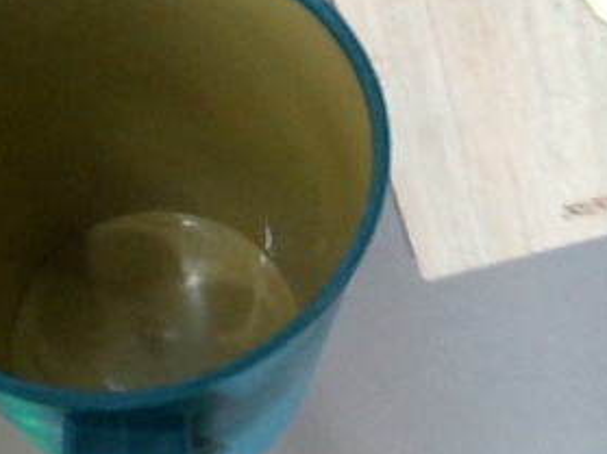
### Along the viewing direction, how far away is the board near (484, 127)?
460 mm

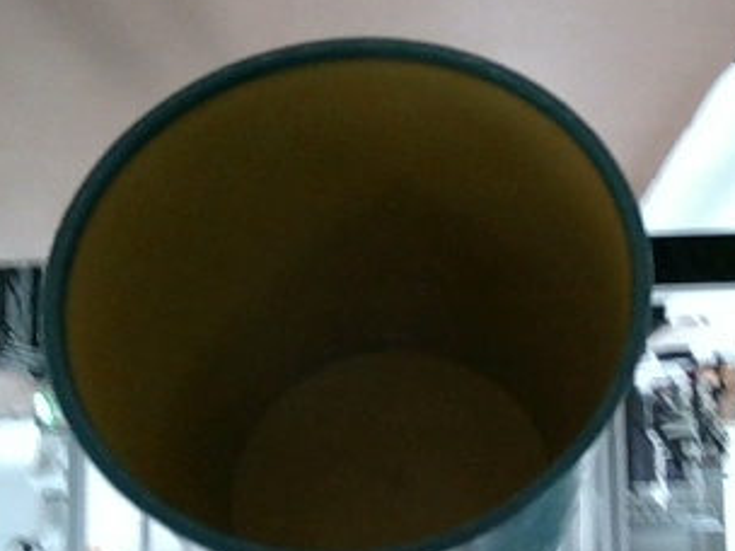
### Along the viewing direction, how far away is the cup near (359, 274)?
173 mm

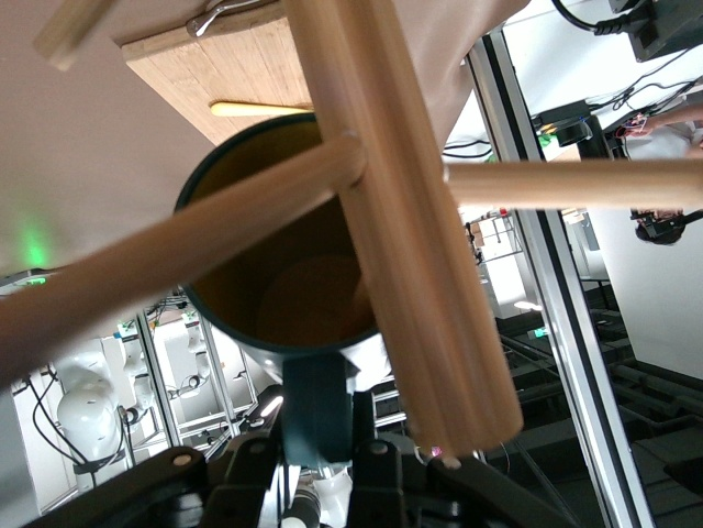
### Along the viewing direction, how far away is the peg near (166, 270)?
62 mm

